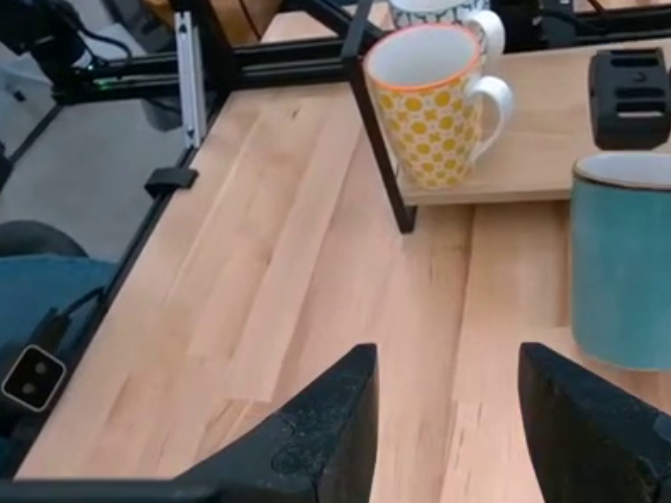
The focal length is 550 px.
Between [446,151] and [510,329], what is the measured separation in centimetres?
14.3

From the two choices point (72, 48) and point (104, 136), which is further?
point (104, 136)

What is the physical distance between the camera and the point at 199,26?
0.675m

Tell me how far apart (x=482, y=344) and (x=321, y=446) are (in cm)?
36.0

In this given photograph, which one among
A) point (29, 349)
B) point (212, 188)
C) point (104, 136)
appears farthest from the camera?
point (104, 136)

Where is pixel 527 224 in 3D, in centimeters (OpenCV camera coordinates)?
(16.6, -2.3, 46.2)

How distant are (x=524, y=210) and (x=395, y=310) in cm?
14.7

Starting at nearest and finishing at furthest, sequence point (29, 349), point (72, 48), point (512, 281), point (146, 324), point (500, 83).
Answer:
point (500, 83)
point (512, 281)
point (29, 349)
point (146, 324)
point (72, 48)

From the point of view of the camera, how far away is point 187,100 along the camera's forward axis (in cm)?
68.1

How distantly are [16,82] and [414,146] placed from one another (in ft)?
9.496

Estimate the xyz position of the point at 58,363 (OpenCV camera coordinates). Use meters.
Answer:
(-0.232, 0.095, 0.493)

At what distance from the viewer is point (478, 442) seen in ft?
1.179

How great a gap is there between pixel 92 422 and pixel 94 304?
12.7 centimetres

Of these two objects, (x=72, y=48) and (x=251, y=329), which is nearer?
(x=251, y=329)

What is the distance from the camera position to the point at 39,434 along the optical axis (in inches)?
18.81

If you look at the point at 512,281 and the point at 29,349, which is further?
the point at 29,349

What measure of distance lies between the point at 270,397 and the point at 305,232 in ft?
0.550

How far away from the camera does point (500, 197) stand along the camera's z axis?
0.438 m

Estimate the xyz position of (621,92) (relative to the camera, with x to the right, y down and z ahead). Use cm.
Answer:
(13.6, -7.6, 25.0)

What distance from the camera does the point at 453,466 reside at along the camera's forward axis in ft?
1.165

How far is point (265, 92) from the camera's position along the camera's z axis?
0.713 meters

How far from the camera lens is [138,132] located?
92.95 inches

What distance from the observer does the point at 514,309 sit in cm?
41.5
